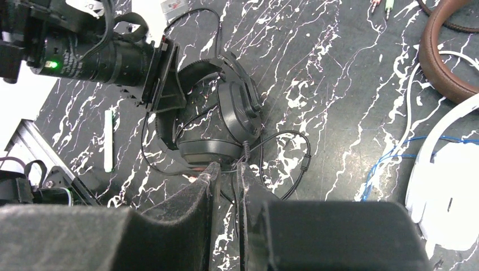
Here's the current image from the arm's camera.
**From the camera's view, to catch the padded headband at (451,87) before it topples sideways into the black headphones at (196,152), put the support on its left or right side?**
left

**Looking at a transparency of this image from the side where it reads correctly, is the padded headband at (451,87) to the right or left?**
right

